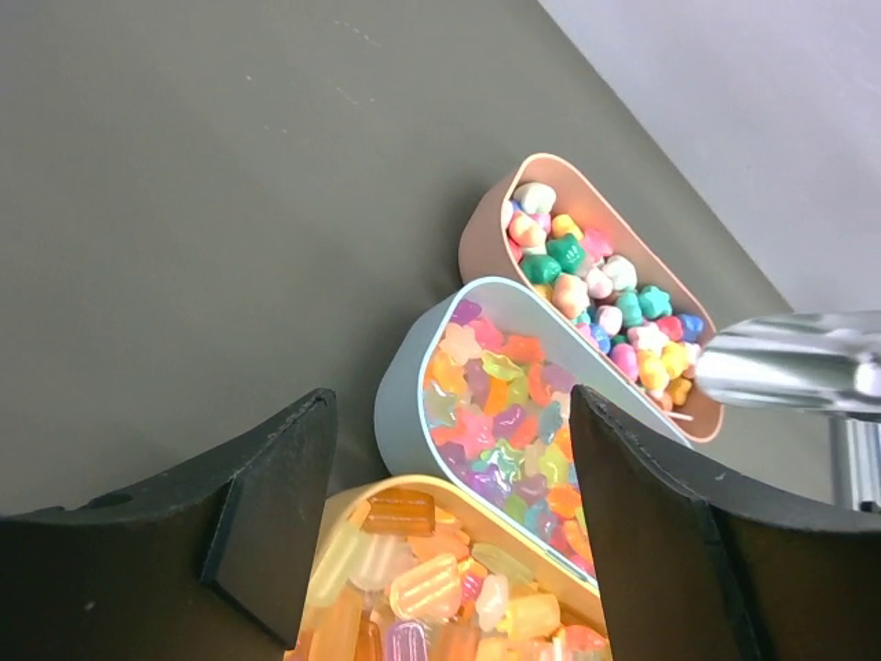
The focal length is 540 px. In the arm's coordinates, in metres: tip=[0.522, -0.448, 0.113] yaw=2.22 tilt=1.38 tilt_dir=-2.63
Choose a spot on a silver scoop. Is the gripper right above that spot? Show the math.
Silver scoop: pixel (815, 364)
Going straight down, the gripper lands at: (334, 458)
Error right in the picture ~ 0.223 m
Error up in the picture ~ 0.061 m
Picture right, in the arm's axes = (cos(yaw), sin(yaw)) = (cos(2.22), sin(2.22)) = (-0.605, 0.797)
Picture up, in the arm's axes = (-sin(yaw), cos(yaw)) = (-0.797, -0.605)
Move = error right * picture right + error up * picture up = 0.223 * (-0.605, 0.797) + 0.061 * (-0.797, -0.605) = (-0.184, 0.141) m
New position = tip + move = (0.522, -0.448) + (-0.184, 0.141) = (0.338, -0.307) m
Distance to move = sqrt((-0.184)**2 + 0.141**2) = 0.232 m
Lined up (within 0.02 m)? 0.232 >= 0.02, so no
